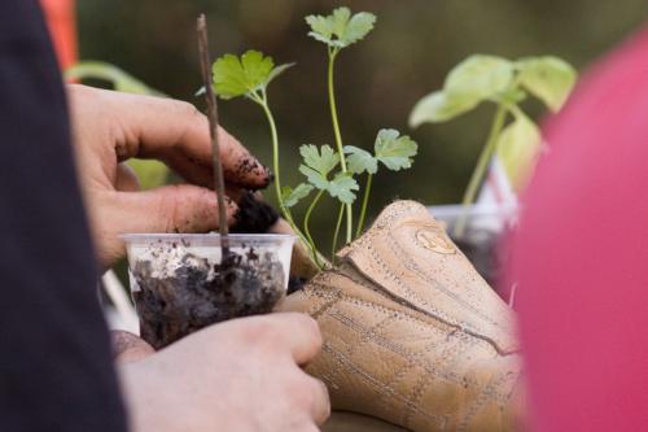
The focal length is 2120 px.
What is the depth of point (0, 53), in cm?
73.6
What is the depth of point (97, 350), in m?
0.753
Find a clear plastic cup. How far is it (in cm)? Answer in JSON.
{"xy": [204, 279], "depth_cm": 96.3}
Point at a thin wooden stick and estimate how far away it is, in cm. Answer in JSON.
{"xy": [213, 134], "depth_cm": 94.7}
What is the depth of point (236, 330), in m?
0.885
